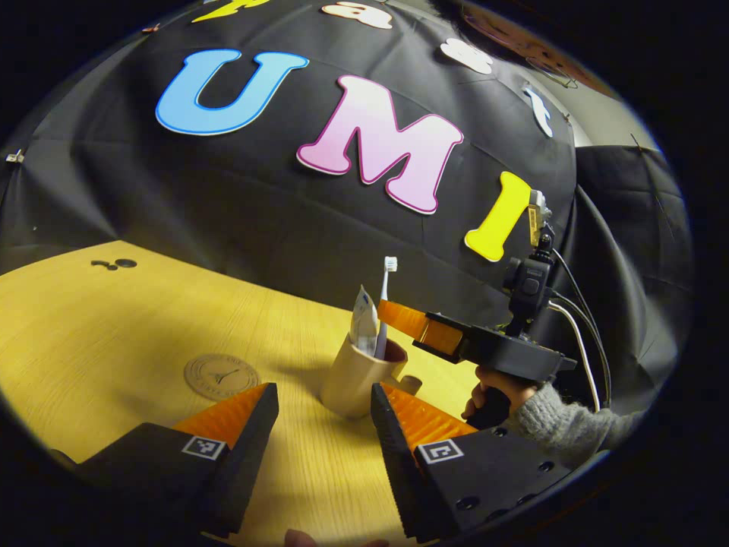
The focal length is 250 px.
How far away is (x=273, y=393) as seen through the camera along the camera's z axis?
0.412 feet

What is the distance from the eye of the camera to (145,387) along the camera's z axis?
5.49 inches

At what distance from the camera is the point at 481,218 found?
638 mm

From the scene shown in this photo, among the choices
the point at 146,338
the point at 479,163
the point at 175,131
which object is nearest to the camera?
the point at 146,338

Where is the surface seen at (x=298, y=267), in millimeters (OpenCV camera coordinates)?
(-166, -17, 594)

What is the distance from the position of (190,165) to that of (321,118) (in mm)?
319

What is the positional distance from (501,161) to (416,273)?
0.48m

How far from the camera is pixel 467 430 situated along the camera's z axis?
8.5 centimetres

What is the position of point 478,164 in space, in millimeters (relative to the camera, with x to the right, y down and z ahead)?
(331, -341, 565)

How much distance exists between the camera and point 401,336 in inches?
23.06

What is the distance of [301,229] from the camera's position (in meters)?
0.55

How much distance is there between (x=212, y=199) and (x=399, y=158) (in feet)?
1.48

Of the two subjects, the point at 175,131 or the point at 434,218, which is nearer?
the point at 175,131

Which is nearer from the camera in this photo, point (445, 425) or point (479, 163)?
point (445, 425)

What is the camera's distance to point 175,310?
11.87 inches

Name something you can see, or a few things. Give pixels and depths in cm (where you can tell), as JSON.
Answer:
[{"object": "round coaster", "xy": [222, 376], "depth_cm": 22.1}, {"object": "wooden table", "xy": [95, 334]}, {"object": "beige cup", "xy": [351, 380], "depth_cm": 23.8}, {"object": "white toothpaste tube", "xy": [364, 323], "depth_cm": 24.6}, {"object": "grey sleeve", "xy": [562, 422]}, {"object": "white toothbrush", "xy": [390, 264]}]

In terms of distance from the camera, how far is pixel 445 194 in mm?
582

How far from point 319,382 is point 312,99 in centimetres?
61.8
